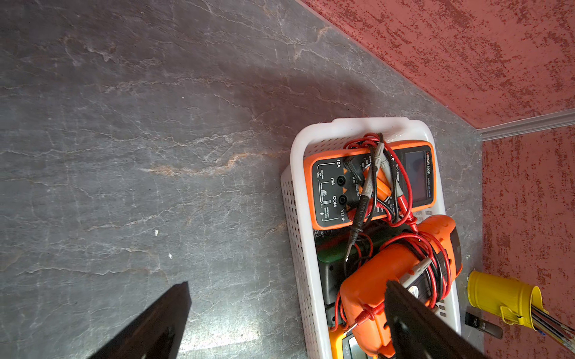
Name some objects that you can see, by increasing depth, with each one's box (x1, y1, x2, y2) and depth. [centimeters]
orange digital multimeter: [339, 215, 462, 358]; 19.8 cm
white plastic basket: [281, 118, 461, 359]; 20.7 cm
orange digital multimeter: [304, 140, 436, 230]; 20.7 cm
yellow metal bucket: [467, 271, 544, 330]; 48.5 cm
black USB stick: [465, 312, 503, 339]; 54.1 cm

